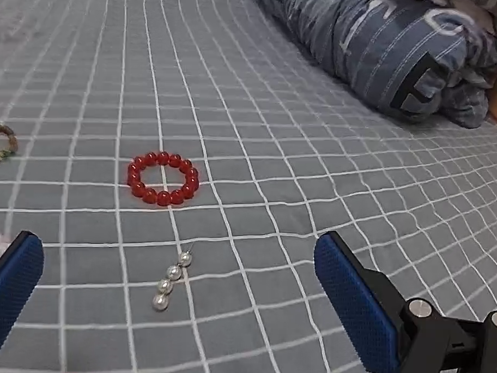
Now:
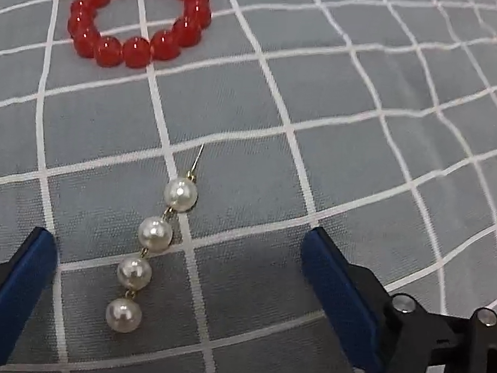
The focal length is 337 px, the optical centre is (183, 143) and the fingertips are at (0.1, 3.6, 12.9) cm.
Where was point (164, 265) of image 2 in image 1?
[176, 286]
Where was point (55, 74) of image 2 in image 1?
[123, 201]
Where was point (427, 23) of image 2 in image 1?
[320, 186]
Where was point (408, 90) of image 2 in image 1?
[298, 224]
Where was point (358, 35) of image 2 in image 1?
[272, 197]
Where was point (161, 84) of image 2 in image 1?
[175, 214]
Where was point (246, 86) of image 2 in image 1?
[213, 218]
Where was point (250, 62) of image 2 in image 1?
[216, 208]
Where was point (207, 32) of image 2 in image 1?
[196, 192]
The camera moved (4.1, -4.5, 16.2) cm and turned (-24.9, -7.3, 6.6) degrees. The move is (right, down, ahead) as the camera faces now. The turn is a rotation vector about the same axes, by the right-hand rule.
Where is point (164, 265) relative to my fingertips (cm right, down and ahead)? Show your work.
In image 1: (176, 286)
Lens distortion: too large to triangulate
Estimated depth: about 10.8 cm
Right of the camera: about -0.6 cm
Down from the camera: about 4.1 cm
From the fingertips = (right, down, depth) - fingertips = (-0.6, 4.1, 10.8) - (0.1, 3.6, 12.9) = (-0.7, 0.5, -2.1) cm
Between the fingers? yes
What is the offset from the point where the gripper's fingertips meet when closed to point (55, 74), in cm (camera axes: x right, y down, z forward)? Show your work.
In image 1: (123, 201)
Lens distortion: small
With the camera's turn undone = (123, 201) rotated by (24.9, 7.3, -6.6) degrees = (165, 56)
Parallax in x = 165 - 55 = 110 px
Pixels from centre = 165 - 183 = -18 px
Depth = (focal length * move right - pixels from centre * move ahead) / parallax = (337 * 4.1 - (-18) * 16.2) / 110 = (1381.7 - (-291.6)) / 110 = 1673.3 / 110 = 15.2 cm
Right of the camera: about -6.1 cm
Down from the camera: about -3.3 cm
From the fingertips = (right, down, depth) - fingertips = (-6.1, -3.3, 15.2) - (0.1, 3.6, 12.9) = (-6.2, -6.9, 2.3) cm
Between the fingers? no
